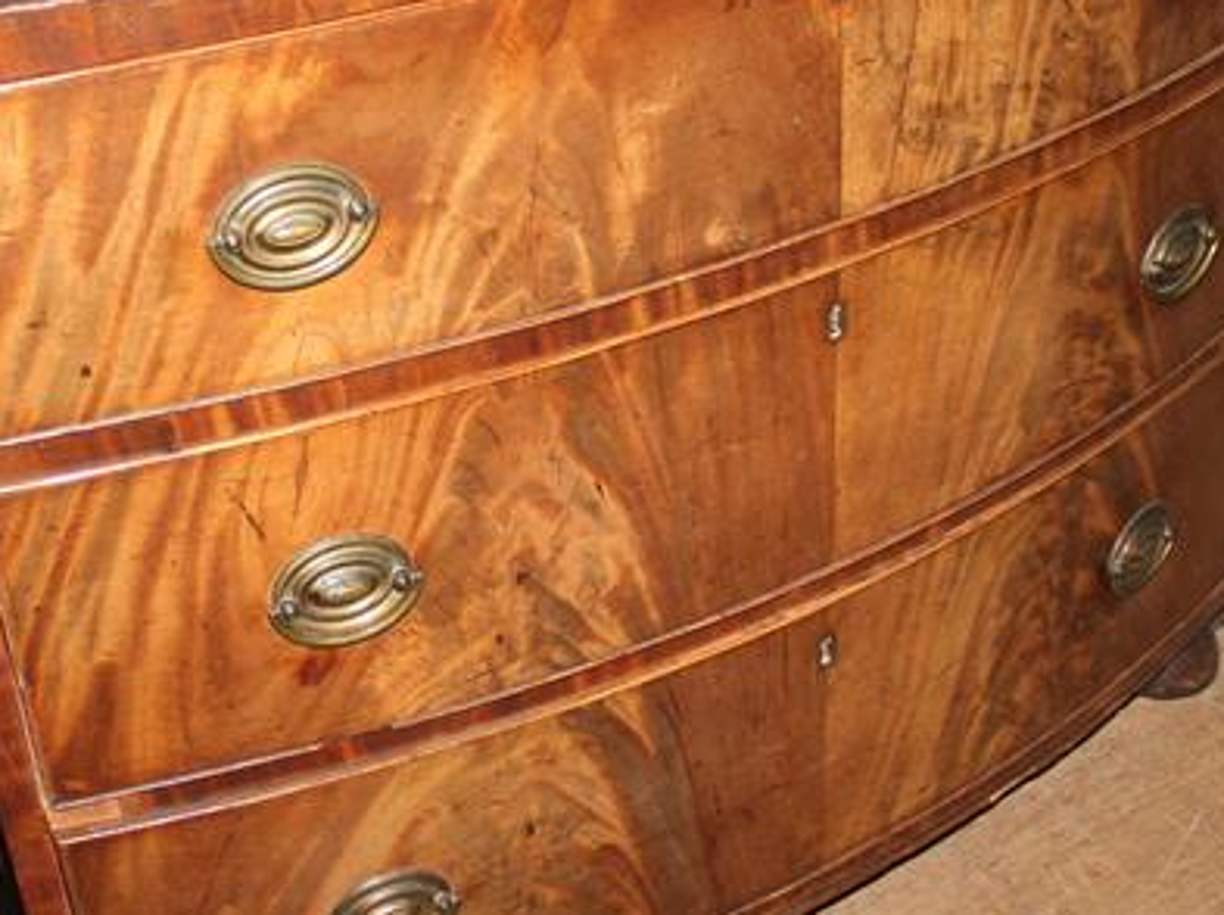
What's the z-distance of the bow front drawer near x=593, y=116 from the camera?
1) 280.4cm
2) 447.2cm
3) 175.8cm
3
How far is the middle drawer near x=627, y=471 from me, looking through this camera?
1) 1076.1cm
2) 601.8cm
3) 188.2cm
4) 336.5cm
3
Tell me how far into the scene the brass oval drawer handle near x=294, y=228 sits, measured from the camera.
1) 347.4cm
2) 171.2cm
2
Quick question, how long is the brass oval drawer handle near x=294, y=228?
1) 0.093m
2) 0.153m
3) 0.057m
1
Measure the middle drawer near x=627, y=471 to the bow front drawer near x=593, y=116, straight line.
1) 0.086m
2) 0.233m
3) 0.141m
2
